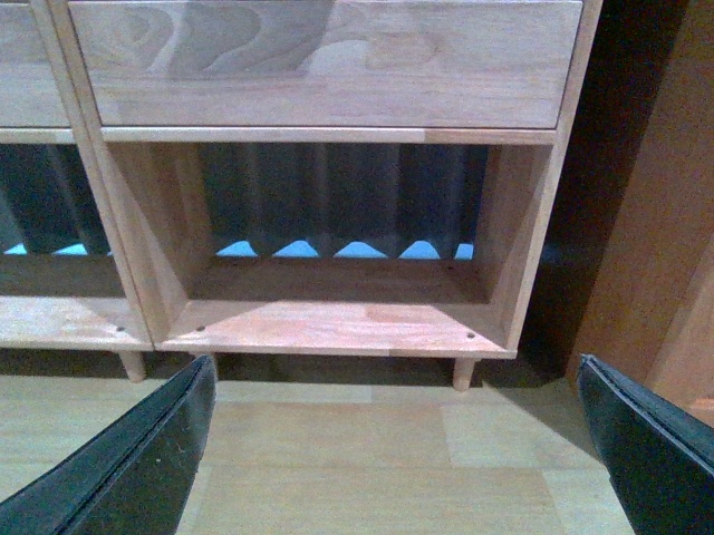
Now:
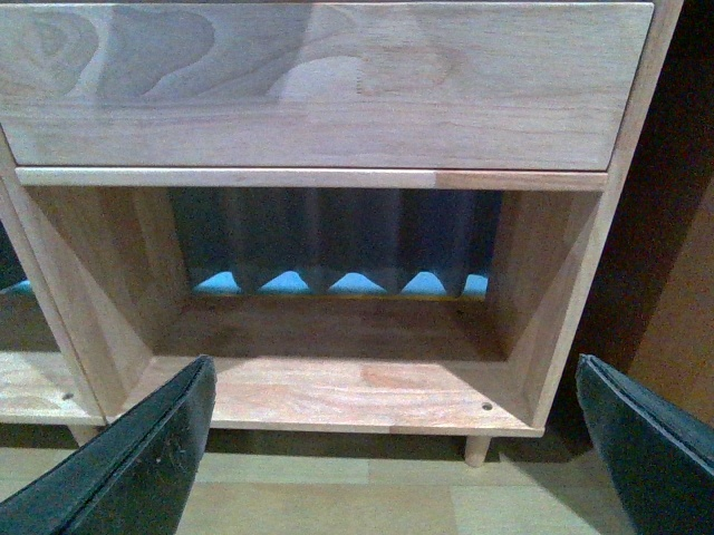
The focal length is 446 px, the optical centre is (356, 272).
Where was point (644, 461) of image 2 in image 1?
on the gripper
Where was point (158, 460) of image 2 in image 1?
on the gripper
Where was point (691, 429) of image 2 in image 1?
on the gripper
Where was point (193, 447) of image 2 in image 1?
on the gripper
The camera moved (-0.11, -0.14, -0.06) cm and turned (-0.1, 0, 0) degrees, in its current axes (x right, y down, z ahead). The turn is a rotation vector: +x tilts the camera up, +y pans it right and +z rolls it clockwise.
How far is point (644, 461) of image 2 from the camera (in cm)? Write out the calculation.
Same point in image 1: it moves with the camera, so can't triangulate
Depth by eye ≈ 8.1 cm
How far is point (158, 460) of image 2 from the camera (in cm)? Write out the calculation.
Same point in image 1: it moves with the camera, so can't triangulate
Depth by eye ≈ 7.7 cm
